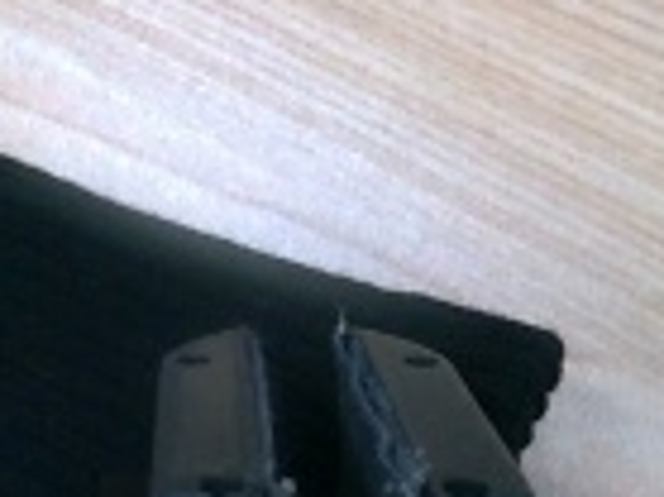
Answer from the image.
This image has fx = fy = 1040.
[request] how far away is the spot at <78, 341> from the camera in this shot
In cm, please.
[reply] 11.4 centimetres
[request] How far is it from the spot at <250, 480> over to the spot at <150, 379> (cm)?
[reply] 3.9 centimetres
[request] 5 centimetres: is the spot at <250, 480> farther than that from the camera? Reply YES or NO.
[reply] YES
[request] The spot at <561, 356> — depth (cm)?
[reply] 12.9 centimetres
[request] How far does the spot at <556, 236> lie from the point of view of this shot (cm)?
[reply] 14.0 centimetres
